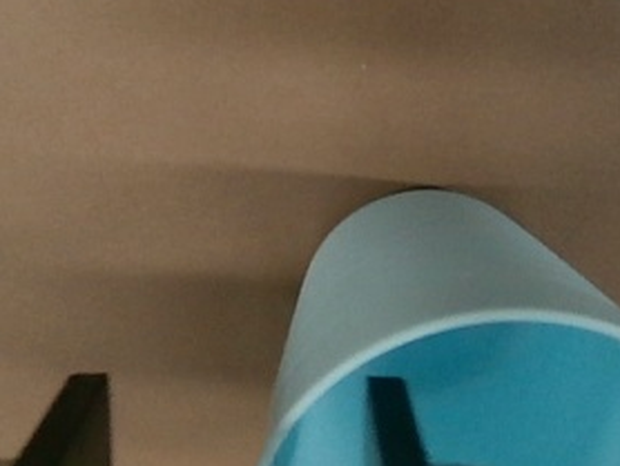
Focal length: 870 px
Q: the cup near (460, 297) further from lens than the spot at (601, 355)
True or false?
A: false
